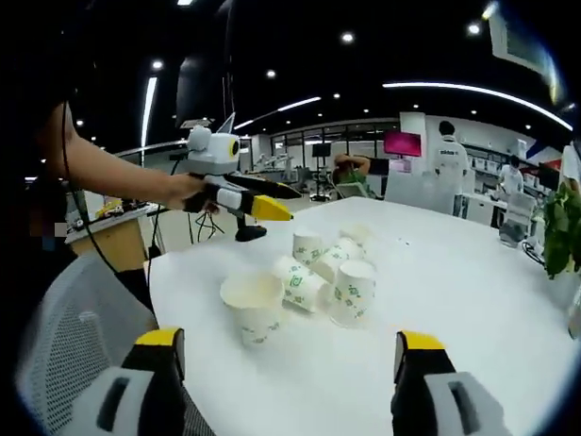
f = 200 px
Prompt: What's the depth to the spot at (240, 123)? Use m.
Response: Approximately 5.306 m.

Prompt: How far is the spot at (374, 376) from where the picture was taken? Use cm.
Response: Around 15.9 cm.

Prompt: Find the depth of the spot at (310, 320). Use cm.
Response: The spot at (310, 320) sits about 26.7 cm away.

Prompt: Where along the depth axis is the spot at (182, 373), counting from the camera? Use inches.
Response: It's 2.4 in away.

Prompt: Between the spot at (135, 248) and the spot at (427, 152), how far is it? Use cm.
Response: ~579.8 cm

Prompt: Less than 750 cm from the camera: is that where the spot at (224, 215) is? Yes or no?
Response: Yes

